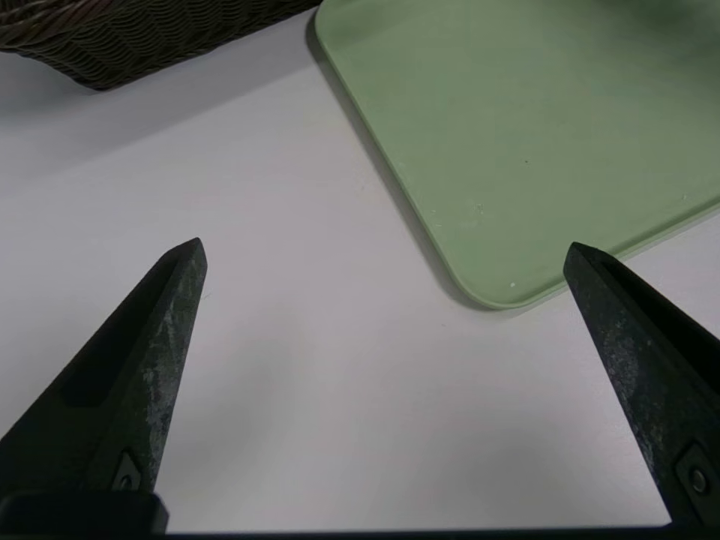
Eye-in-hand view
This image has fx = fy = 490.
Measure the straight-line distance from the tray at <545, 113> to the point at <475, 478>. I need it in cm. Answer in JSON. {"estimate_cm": 24.6}
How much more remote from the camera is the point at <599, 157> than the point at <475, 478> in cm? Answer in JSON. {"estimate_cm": 5.7}
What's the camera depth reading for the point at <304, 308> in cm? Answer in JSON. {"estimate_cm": 30.3}
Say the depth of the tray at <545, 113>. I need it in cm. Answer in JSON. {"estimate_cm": 34.1}
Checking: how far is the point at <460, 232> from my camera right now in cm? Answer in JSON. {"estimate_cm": 31.5}
